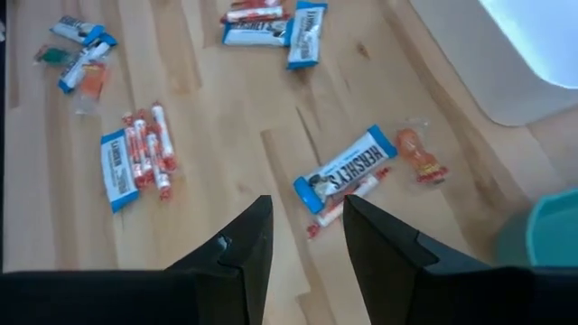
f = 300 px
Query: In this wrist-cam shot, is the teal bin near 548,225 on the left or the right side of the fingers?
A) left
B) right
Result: B)
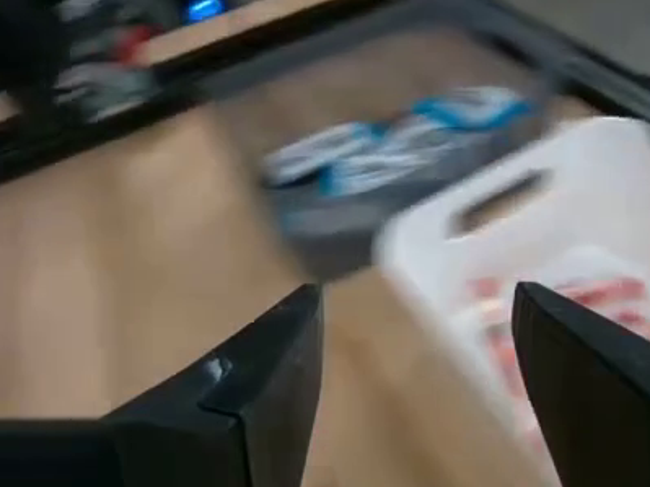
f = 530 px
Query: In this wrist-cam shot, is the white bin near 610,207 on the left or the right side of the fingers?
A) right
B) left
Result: A)
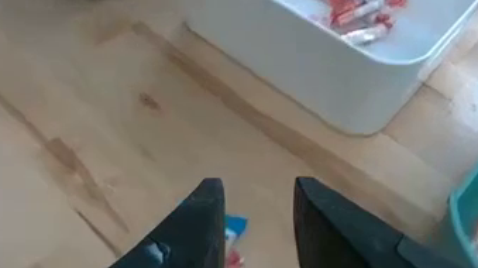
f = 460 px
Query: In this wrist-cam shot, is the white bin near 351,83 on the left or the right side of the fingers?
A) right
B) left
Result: A)
